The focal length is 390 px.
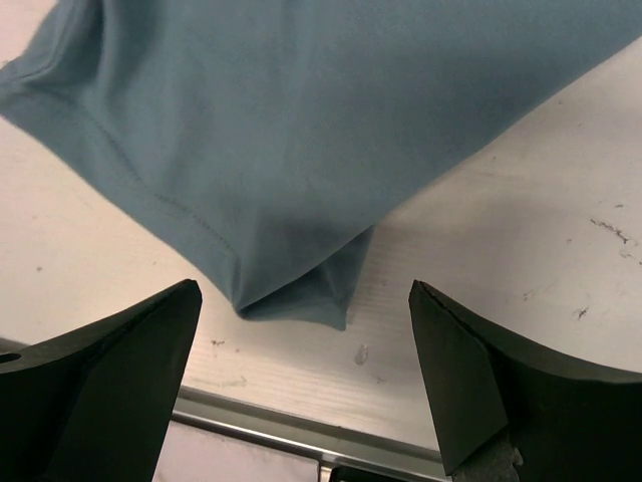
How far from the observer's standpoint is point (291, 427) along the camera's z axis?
0.233 m

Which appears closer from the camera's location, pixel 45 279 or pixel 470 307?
pixel 470 307

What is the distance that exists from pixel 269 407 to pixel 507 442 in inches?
7.00

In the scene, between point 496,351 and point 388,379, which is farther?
point 388,379

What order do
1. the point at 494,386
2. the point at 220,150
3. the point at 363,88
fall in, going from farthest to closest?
the point at 220,150
the point at 363,88
the point at 494,386

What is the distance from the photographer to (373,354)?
191mm

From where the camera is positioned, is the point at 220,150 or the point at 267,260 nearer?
the point at 220,150

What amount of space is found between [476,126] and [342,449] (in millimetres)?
194

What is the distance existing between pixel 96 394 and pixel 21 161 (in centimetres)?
15.7

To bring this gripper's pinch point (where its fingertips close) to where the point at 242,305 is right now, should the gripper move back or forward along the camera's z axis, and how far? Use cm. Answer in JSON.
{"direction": "forward", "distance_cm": 3.0}

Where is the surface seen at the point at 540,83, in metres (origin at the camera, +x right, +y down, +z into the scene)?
(0.067, -0.050, 0.119)

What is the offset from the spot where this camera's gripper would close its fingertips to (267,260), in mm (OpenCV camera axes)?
(-18, -11, 27)

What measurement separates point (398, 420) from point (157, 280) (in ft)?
0.480

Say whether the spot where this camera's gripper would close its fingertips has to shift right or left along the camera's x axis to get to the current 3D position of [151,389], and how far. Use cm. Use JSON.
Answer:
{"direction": "left", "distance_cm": 4.1}

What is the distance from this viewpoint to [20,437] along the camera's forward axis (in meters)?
0.062

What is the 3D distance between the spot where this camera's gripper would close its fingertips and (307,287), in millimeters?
25

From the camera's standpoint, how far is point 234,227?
0.566ft

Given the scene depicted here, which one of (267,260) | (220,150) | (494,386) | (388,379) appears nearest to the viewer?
(494,386)

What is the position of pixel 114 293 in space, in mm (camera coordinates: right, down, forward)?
(-113, 25, 214)

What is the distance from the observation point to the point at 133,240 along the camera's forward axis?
19.2cm

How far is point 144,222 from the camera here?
18.2 cm

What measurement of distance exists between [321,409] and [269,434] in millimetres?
45

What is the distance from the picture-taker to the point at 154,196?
0.567 feet

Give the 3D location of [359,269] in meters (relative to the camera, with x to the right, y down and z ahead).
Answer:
(0.016, 0.010, 0.168)

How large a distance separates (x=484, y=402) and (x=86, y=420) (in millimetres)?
83

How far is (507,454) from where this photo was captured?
7.5 centimetres

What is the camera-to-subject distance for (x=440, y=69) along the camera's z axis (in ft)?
0.407
